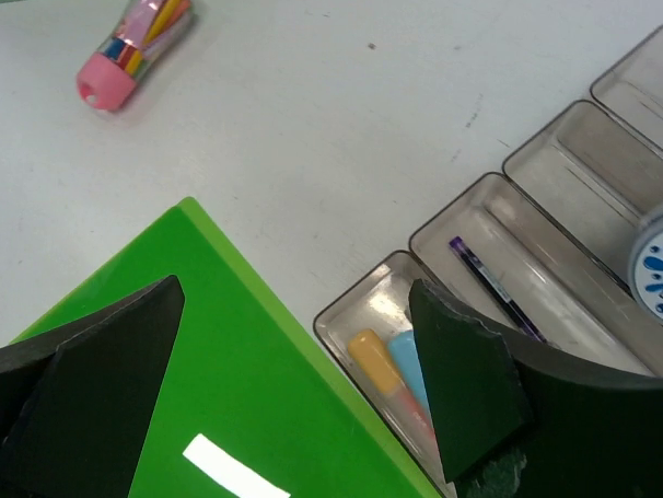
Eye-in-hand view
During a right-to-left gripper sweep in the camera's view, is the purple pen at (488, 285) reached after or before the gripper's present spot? Before
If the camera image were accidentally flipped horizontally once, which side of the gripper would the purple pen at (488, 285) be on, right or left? Left
